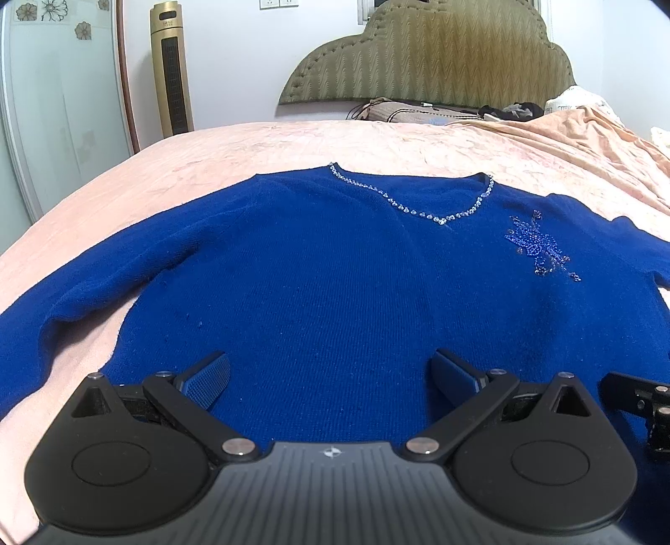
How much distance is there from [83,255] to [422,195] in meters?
0.33

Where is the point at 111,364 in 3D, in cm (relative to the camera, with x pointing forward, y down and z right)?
(13.7, 4.6, -12.2)

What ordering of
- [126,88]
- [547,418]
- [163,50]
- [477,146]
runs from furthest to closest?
1. [126,88]
2. [163,50]
3. [477,146]
4. [547,418]

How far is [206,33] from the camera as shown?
1.00 meters

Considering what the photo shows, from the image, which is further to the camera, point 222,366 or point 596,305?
point 596,305

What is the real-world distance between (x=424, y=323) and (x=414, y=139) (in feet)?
1.49

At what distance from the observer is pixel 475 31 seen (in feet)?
3.63

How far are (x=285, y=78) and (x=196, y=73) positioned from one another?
41.7 centimetres

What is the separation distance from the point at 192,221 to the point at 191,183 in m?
0.13

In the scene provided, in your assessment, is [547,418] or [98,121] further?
[98,121]

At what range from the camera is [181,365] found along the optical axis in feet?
0.47

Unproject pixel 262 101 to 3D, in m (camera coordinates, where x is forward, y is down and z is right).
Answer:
(1.253, -0.810, -0.326)

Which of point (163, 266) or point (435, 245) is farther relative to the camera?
point (435, 245)

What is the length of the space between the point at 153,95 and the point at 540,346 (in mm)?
1636

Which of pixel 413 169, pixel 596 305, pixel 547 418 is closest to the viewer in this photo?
pixel 547 418

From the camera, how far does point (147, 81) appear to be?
1.07 m

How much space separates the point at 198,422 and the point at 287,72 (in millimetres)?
1489

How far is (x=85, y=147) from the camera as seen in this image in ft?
2.74

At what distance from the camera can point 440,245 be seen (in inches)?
8.91

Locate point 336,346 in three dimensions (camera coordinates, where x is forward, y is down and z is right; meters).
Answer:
(0.153, 0.033, 0.001)

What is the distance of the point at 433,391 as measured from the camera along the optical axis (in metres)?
0.13

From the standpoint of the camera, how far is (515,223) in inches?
10.29

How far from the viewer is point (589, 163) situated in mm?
442
